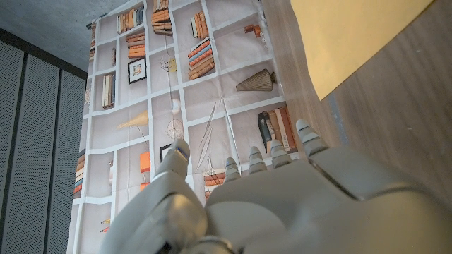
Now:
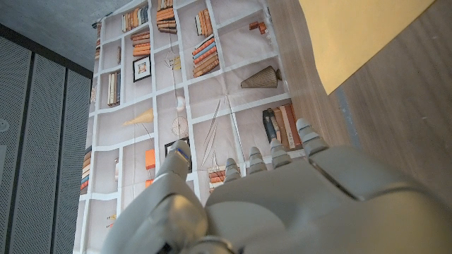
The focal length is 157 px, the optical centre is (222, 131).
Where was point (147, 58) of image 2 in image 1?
[142, 60]
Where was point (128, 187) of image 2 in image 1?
[123, 190]
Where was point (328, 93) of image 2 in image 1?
[320, 99]
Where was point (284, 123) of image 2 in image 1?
[279, 126]
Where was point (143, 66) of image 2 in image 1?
[138, 68]
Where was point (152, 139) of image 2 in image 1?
[147, 142]
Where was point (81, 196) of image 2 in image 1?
[74, 200]
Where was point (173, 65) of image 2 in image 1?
[168, 67]
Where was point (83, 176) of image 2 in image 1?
[77, 180]
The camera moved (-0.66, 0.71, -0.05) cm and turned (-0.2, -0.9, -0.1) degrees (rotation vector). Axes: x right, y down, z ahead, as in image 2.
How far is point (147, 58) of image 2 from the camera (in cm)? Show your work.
Match in image 1: (142, 60)
Lens distortion: small, but non-square pixels can throw off triangulation
Estimated depth ≈ 67.8 cm
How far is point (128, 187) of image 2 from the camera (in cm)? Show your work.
Match in image 1: (123, 190)
Lens distortion: small
Without the rotation = (123, 190) rotated by (0.2, 0.9, 0.1) degrees = (126, 189)
Shift in x = 126 - 128 = -2 px, too small to triangulate
Estimated depth ≈ 54.5 cm
